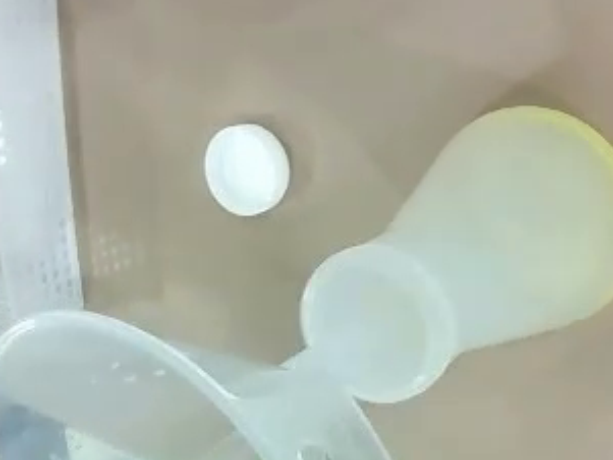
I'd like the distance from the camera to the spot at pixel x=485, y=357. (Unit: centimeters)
Estimated at 38.1 centimeters.
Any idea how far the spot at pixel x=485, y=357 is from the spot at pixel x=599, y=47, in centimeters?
The distance is about 17.1 centimeters.
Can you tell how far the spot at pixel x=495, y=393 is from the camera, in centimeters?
38.2 centimeters or so.
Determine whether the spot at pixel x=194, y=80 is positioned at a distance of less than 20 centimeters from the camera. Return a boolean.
false
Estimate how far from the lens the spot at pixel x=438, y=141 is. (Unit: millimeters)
It's roughly 368 millimeters from the lens.
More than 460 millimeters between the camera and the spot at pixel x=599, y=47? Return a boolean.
false
